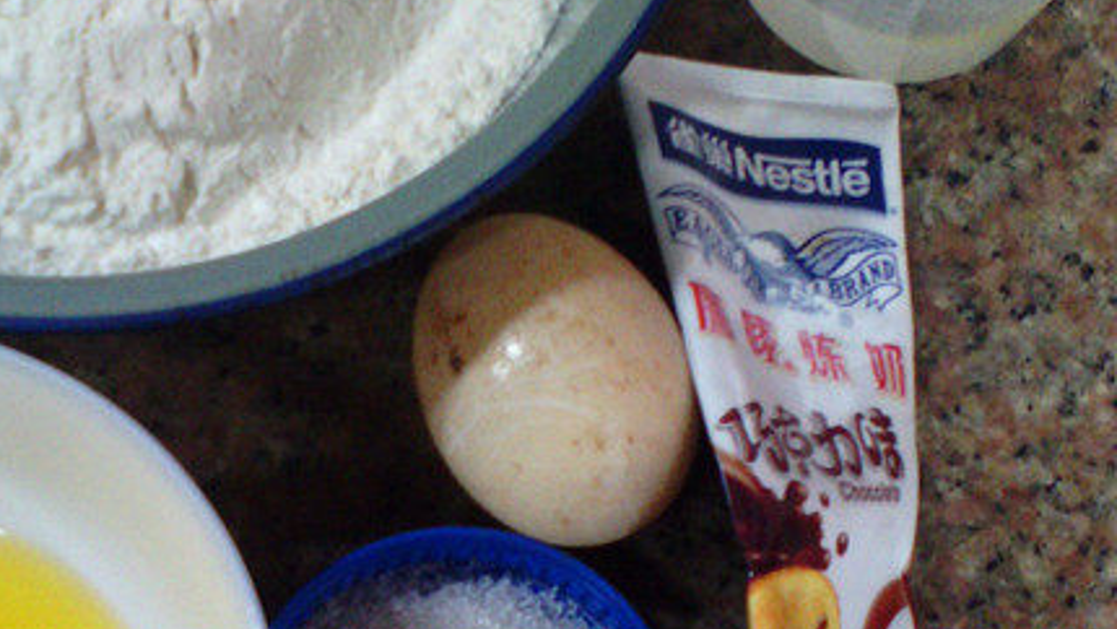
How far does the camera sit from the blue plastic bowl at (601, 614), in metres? 0.381 m, roughly.
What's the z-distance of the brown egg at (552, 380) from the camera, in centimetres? Looks like 36.2 cm.
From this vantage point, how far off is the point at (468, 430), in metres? I'd say 0.369 m.
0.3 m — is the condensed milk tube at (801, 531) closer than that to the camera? No
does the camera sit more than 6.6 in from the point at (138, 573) Yes
